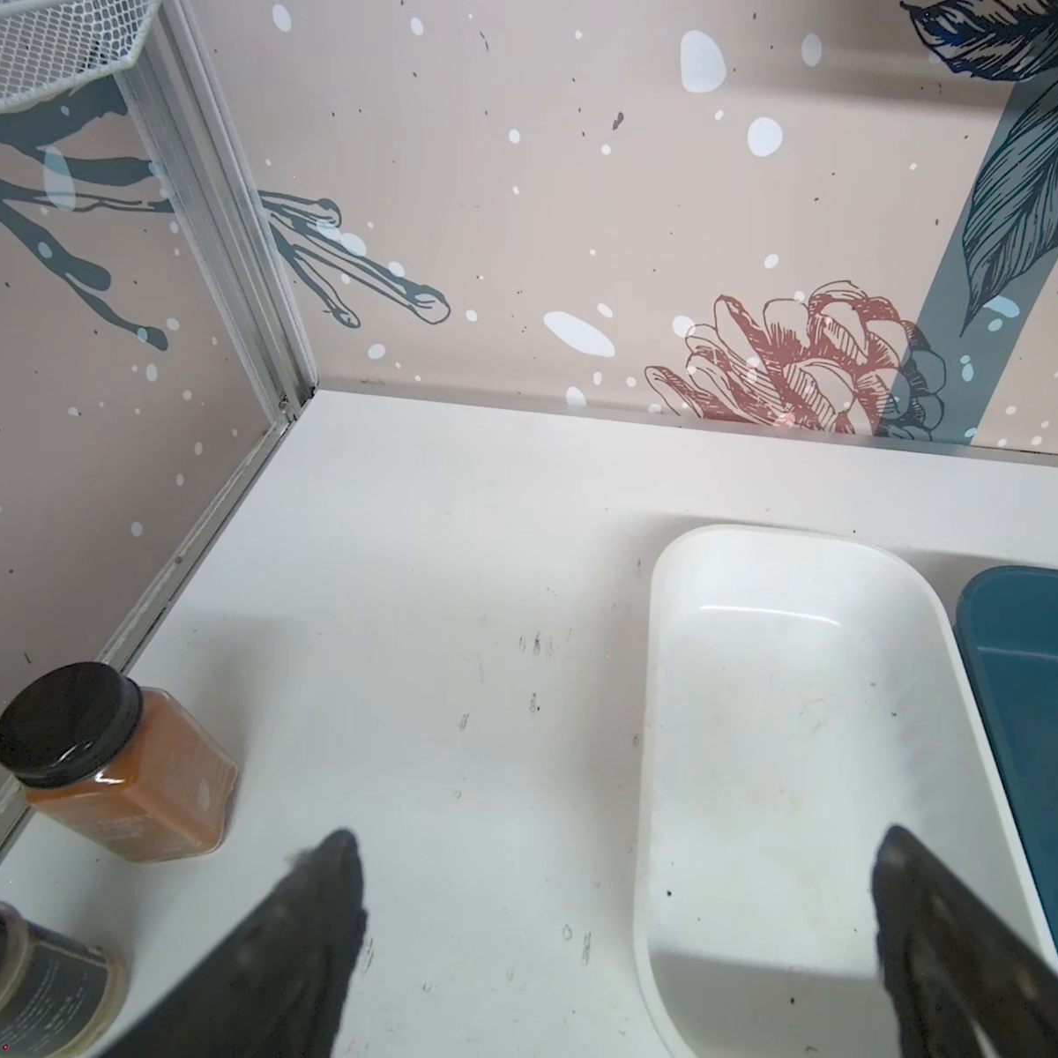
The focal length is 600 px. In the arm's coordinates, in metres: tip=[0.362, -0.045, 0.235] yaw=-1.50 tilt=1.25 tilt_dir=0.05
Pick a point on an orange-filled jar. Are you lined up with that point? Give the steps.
Orange-filled jar: pixel (115, 762)
Where the gripper would land if lowered vertically: (580, 1034)
Error right in the image ~ -0.187 m
Error up in the image ~ 0.067 m
Image right, in the arm's axes = (cos(yaw), sin(yaw)) = (cos(-1.50), sin(-1.50)) = (0.071, -0.997)
Image up, in the arm's axes = (-sin(yaw), cos(yaw)) = (0.997, 0.071)
Move = error right * image right + error up * image up = -0.187 * (0.071, -0.997) + 0.067 * (0.997, 0.071) = (0.054, 0.191) m
New position = tip + move = (0.362, -0.045) + (0.054, 0.191) = (0.416, 0.146) m
Distance to move = sqrt(0.054**2 + 0.191**2) = 0.198 m
Lined up (within 0.02 m)? 0.198 >= 0.02, so no
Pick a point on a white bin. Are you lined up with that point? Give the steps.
White bin: pixel (815, 725)
Where the gripper would land if lowered vertically: (580, 1034)
Error right in the image ~ 0.131 m
Error up in the image ~ 0.131 m
Image right, in the arm's axes = (cos(yaw), sin(yaw)) = (cos(-1.50), sin(-1.50)) = (0.071, -0.997)
Image up, in the arm's axes = (-sin(yaw), cos(yaw)) = (0.997, 0.071)
Move = error right * image right + error up * image up = 0.131 * (0.071, -0.997) + 0.131 * (0.997, 0.071) = (0.140, -0.121) m
New position = tip + move = (0.362, -0.045) + (0.140, -0.121) = (0.502, -0.166) m
Distance to move = sqrt(0.140**2 + (-0.121)**2) = 0.185 m
Lined up (within 0.02 m)? 0.185 >= 0.02, so no
